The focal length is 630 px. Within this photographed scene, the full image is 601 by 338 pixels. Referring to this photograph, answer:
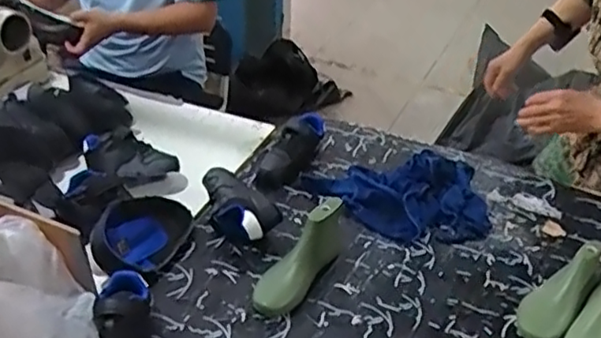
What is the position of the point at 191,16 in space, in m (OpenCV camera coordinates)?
(-0.276, -0.386, 1.580)

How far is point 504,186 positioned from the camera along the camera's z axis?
43.62 inches

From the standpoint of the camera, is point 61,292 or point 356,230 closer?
point 61,292

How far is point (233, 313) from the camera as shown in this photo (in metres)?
0.84

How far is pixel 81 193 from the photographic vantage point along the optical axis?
0.97m

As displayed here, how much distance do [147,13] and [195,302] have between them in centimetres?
87.6

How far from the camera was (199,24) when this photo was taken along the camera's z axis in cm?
164.5

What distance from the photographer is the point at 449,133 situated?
2.38 m

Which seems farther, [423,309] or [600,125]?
[600,125]

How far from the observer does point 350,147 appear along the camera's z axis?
1.18 metres

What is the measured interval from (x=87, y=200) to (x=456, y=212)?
1.916ft

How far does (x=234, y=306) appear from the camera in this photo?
0.85m

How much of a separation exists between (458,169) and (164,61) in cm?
87.8

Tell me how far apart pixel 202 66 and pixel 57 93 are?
0.68 metres

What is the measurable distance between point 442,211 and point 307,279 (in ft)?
0.91

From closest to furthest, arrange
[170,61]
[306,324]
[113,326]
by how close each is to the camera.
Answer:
[113,326], [306,324], [170,61]

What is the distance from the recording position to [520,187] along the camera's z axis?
43.76 inches

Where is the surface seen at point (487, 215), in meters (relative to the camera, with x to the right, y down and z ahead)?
(0.307, 0.077, 1.025)

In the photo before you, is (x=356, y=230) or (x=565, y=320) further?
(x=356, y=230)

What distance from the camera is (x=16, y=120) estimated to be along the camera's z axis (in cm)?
108.4

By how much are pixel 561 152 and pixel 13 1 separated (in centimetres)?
114.0

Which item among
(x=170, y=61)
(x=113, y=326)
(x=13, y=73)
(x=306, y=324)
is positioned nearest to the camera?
(x=113, y=326)

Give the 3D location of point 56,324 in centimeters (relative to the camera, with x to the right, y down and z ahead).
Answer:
(-28.6, 18.3, 73.4)
